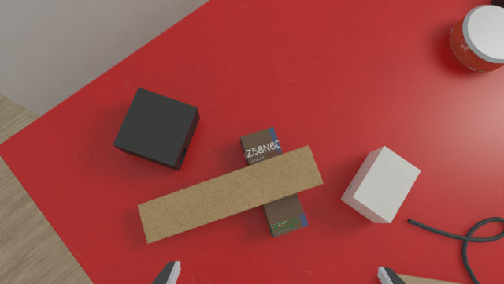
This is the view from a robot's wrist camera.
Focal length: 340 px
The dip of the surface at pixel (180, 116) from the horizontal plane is 0°.
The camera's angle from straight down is 13°.
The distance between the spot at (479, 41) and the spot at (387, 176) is 226mm.
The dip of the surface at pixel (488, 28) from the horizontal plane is 0°.
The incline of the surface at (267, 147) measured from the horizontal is 0°.
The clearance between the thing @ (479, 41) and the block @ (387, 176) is 181mm.
